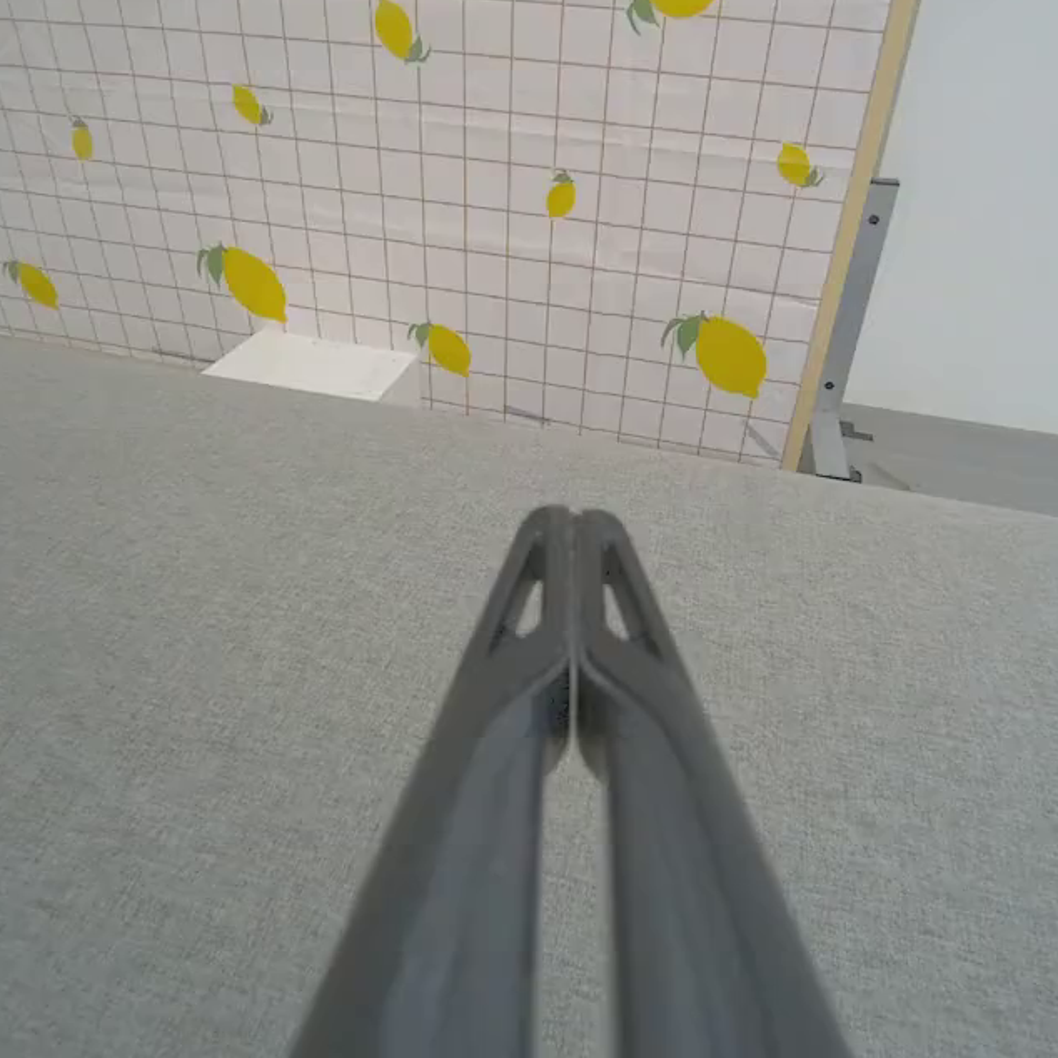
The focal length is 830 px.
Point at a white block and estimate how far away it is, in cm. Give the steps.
Pixel: (301, 362)
Edge pixels: (231, 351), (419, 382)
Size in the image = √((419 − 231)² + (382 − 351)²) = 191 px
Actual size ≈ 23.7 cm
Distance from the camera = focal length × actual size / size in the image = 830 × 23.7 / 191 = 103.0 cm
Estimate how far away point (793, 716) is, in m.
0.290
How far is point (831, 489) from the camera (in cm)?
43.6
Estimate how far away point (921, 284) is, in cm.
101.7
